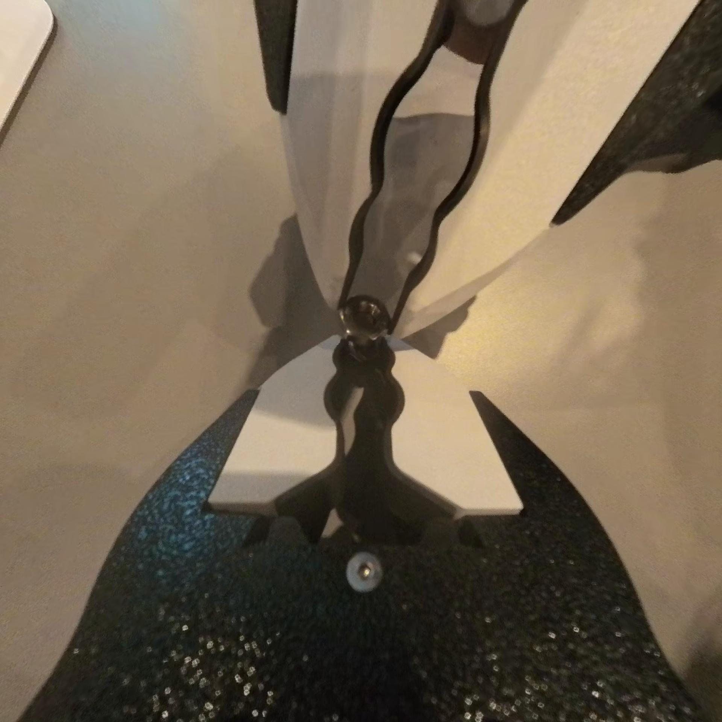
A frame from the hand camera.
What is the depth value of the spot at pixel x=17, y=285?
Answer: ~0.156 m
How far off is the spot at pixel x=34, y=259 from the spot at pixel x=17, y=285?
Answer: ~0.016 m
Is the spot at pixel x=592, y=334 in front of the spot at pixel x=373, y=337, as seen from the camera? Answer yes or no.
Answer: no
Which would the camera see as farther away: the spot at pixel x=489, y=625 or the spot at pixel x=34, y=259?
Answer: the spot at pixel x=34, y=259
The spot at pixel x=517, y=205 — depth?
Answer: ~0.071 m
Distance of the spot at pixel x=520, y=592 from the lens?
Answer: ~0.047 m
